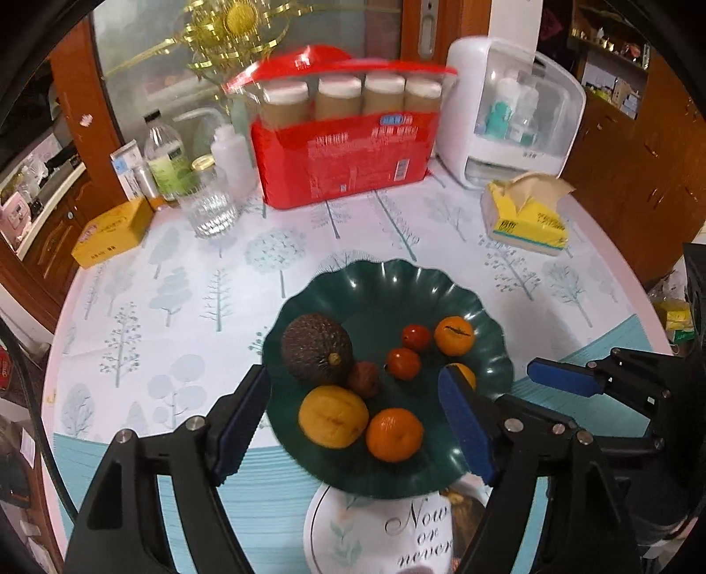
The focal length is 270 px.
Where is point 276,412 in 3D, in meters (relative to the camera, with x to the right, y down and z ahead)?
(-0.064, 0.097, 0.213)

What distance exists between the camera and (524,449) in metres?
0.058

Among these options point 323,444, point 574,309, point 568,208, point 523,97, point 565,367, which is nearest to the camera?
point 565,367

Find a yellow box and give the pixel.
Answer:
(113, 232)

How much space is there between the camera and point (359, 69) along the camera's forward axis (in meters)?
0.252

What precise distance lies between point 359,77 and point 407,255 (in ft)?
0.828

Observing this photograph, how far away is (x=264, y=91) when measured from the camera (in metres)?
0.234

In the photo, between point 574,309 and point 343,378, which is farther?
point 574,309

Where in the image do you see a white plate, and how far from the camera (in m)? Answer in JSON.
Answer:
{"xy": [353, 530], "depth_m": 0.171}

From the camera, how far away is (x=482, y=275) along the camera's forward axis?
0.325 m

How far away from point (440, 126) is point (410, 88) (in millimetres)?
159

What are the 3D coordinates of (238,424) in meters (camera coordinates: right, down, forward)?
(-0.038, 0.042, 0.079)

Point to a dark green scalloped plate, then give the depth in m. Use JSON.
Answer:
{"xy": [380, 283], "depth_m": 0.297}

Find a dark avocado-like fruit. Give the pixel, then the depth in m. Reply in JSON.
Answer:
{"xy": [317, 349], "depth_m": 0.201}

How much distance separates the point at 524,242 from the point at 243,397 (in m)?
0.415

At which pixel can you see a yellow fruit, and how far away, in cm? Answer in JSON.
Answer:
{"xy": [333, 416], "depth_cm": 18.2}

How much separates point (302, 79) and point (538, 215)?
1.223 feet

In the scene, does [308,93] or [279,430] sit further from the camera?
[308,93]

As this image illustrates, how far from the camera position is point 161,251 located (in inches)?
14.06

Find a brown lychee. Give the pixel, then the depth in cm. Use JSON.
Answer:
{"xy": [363, 379], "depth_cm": 21.5}

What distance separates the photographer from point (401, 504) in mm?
185

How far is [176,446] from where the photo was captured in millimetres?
62

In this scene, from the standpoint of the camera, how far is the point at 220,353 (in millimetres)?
265
